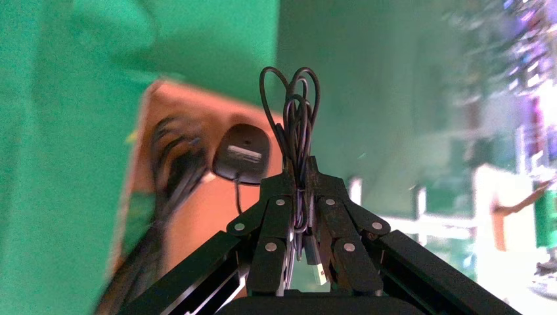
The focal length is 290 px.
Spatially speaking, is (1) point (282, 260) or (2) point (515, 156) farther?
(2) point (515, 156)

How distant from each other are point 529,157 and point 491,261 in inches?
39.34

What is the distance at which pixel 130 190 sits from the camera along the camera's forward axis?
11.04 inches

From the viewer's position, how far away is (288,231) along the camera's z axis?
96mm

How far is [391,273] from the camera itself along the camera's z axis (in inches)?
3.64

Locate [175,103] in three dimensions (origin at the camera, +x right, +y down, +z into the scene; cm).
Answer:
(-11.2, -6.2, 30.6)

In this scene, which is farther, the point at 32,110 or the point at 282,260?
the point at 32,110

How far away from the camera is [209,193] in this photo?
0.335m

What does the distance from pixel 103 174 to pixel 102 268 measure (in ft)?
0.284

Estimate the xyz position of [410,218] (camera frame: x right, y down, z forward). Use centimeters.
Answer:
(66.3, 29.2, 145.0)

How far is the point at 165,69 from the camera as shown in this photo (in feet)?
1.024

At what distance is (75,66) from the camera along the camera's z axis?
259 mm

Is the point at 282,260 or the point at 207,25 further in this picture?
the point at 207,25

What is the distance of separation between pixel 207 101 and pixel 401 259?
291 mm

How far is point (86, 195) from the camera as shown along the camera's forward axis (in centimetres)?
25.8

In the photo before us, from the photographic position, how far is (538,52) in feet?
7.673

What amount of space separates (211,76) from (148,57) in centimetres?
7.3

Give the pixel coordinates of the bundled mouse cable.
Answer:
(293, 104)
